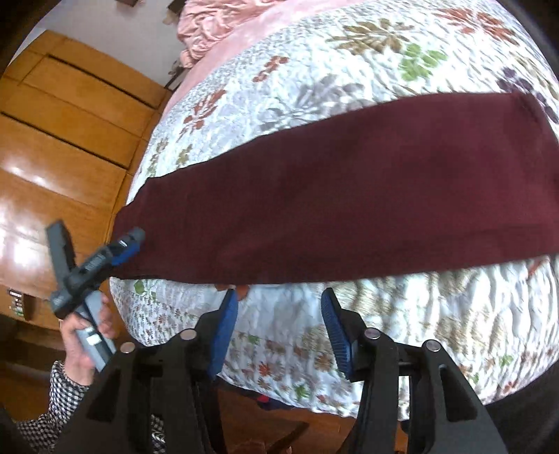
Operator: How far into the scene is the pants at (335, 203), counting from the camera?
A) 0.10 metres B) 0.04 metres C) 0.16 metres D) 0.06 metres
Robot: C)
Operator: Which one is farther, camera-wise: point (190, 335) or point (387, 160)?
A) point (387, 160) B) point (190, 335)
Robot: A)
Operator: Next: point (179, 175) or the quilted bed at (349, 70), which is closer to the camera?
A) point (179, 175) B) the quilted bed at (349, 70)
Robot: B)
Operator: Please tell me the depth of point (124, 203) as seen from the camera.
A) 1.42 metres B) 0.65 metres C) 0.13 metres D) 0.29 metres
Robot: A)
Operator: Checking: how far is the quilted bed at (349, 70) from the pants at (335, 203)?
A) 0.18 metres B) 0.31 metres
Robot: A)
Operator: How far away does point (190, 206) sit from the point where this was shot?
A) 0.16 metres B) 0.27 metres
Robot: B)
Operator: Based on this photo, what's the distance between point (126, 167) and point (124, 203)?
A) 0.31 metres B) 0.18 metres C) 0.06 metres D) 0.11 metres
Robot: A)
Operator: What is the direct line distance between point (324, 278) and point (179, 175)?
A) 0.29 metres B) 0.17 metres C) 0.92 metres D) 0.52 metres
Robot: A)
